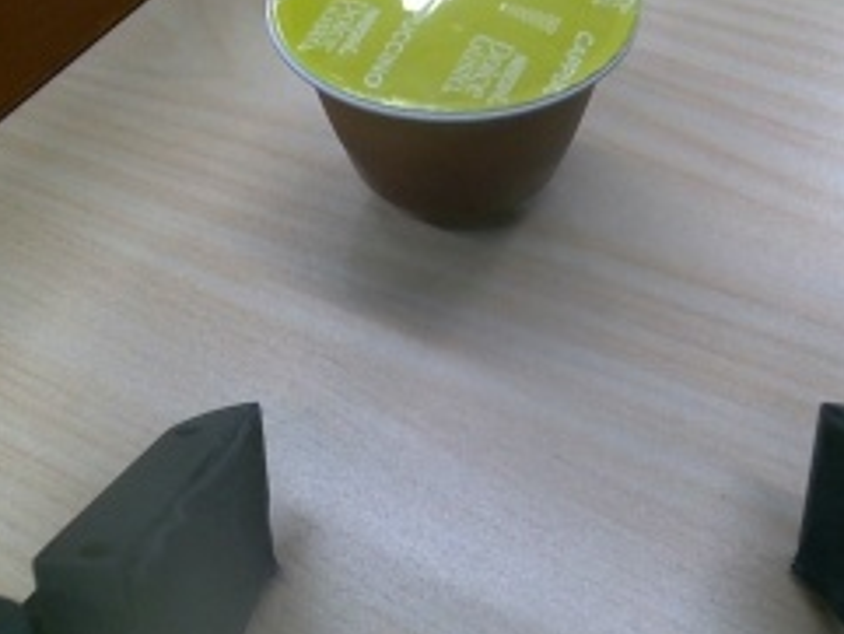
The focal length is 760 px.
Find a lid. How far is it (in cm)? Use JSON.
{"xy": [425, 50], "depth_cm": 10.1}
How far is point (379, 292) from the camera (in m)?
0.128
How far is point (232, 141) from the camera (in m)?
0.145
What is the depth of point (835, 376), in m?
0.119
